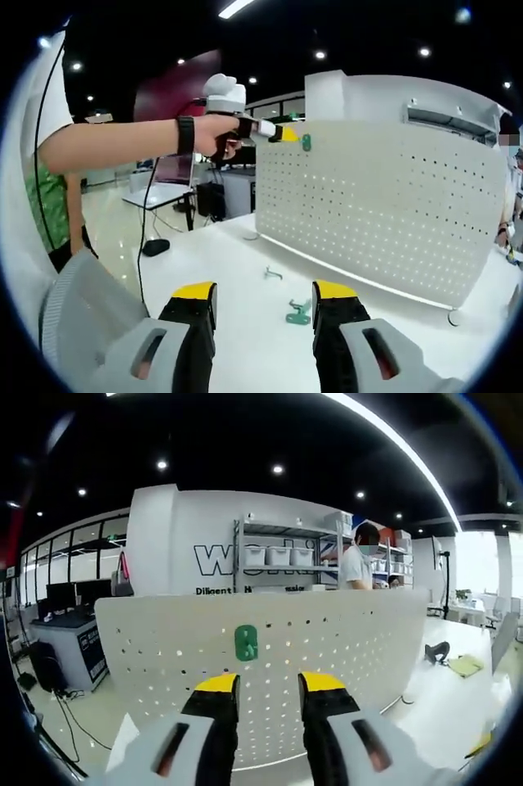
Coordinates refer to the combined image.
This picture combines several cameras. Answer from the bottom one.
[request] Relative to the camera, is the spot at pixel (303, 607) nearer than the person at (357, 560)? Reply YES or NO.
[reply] YES
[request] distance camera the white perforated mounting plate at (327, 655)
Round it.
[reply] 23 cm
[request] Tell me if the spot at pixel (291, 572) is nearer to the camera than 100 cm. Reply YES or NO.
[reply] NO
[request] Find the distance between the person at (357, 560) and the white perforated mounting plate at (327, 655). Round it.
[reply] 132 cm
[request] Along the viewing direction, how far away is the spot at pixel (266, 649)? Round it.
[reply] 20 cm
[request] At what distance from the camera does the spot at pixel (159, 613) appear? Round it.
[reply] 16 cm
